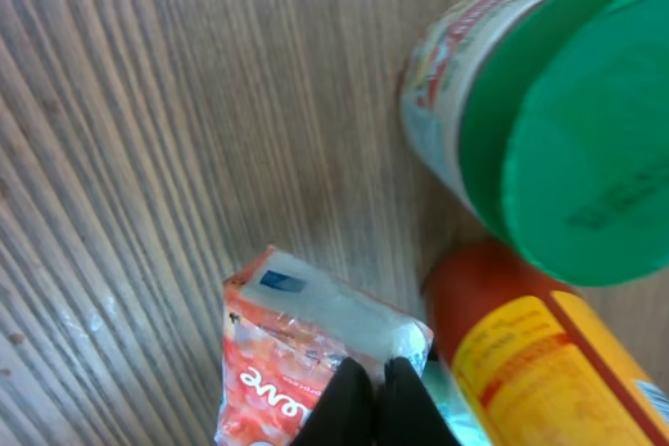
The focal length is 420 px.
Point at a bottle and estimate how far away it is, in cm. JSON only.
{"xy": [569, 405], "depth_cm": 11.4}
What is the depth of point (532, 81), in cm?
7.9
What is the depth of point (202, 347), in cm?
18.8
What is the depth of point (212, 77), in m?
0.140
